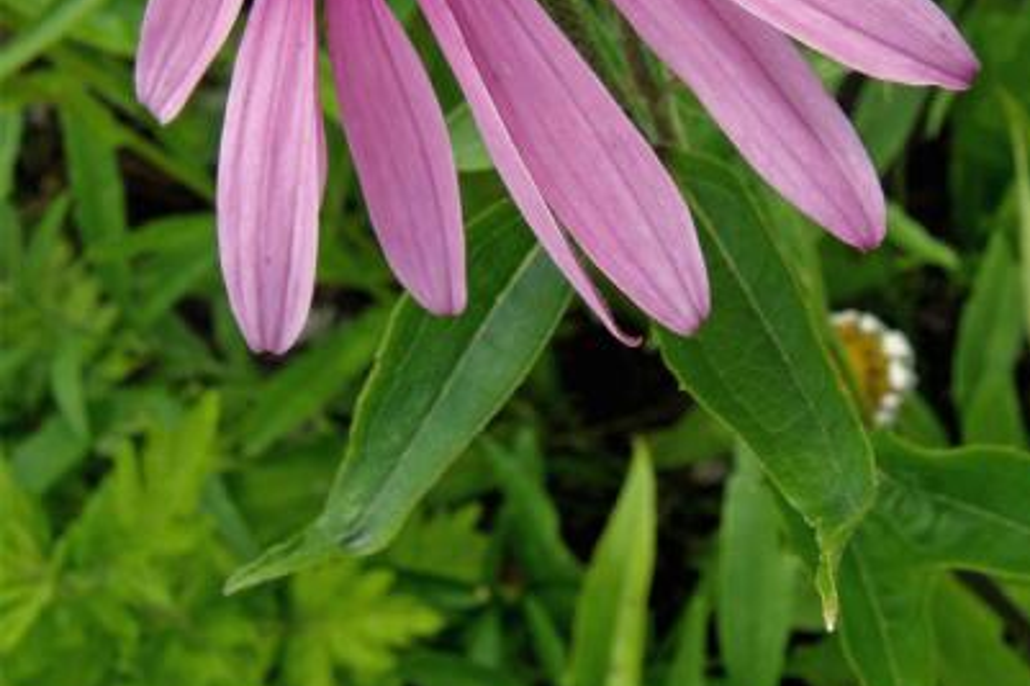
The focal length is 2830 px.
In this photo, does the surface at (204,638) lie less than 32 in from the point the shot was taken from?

Yes.

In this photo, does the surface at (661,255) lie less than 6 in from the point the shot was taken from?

No.

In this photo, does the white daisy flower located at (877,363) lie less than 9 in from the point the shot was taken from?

No.

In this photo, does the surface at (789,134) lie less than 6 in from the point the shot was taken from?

No.

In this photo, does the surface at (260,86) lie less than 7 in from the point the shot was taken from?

No.

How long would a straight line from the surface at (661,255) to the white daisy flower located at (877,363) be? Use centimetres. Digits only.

16.9

